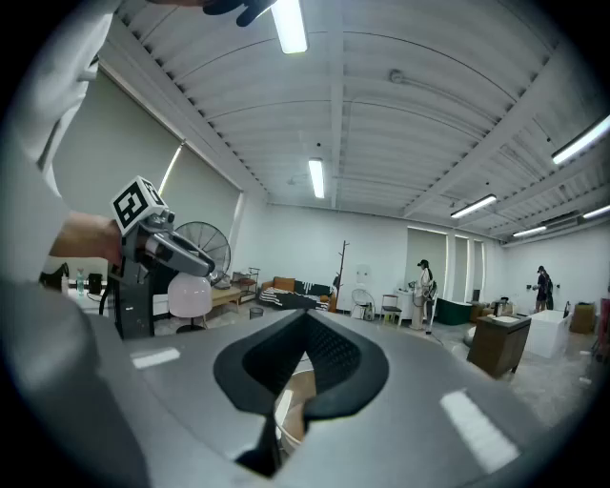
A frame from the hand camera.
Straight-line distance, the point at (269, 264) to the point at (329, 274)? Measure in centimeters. My estimate is 166.7 centimeters.
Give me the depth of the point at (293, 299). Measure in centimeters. Its depth is about 309.8 centimeters.
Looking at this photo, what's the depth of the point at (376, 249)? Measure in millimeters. Looks like 3614 millimeters.
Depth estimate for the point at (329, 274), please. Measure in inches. 144.6 inches, roughly.
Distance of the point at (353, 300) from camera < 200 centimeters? no
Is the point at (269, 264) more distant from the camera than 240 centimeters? yes
